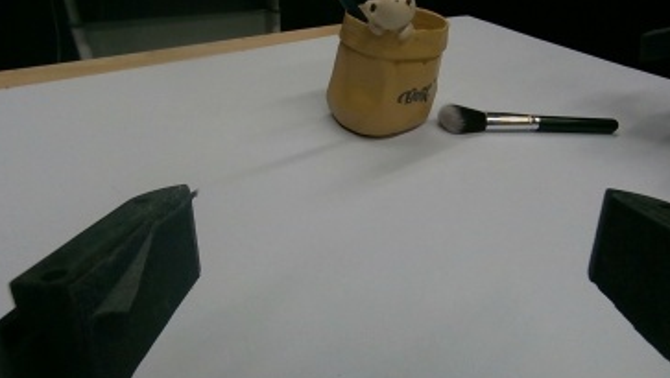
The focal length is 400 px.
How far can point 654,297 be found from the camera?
0.070 m

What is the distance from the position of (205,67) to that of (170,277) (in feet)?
1.129

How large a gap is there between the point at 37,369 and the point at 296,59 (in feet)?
1.297

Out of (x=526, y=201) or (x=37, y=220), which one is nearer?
(x=37, y=220)

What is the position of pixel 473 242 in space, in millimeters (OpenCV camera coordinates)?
(75, 29, 214)

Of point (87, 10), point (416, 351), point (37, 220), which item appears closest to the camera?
point (416, 351)

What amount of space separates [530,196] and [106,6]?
1.609 m

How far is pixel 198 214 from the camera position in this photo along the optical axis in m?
0.218

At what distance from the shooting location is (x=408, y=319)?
0.564ft

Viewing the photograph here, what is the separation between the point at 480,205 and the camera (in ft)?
0.785

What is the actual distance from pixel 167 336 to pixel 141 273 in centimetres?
10.6

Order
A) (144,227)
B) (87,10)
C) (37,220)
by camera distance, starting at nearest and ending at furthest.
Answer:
(144,227), (37,220), (87,10)

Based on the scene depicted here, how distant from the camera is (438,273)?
0.636 feet

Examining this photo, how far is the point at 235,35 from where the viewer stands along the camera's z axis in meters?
1.625

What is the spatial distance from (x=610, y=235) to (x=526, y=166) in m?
0.217

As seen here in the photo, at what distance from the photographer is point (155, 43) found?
152.0 centimetres

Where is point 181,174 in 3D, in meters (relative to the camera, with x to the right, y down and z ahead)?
(-0.092, -0.009, 0.245)

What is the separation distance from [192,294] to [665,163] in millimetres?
347

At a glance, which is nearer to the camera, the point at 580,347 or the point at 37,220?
the point at 580,347

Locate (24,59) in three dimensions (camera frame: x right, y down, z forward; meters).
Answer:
(-1.076, -0.450, 1.427)

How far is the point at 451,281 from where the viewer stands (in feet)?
0.626

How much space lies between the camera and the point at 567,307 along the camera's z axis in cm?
18.2
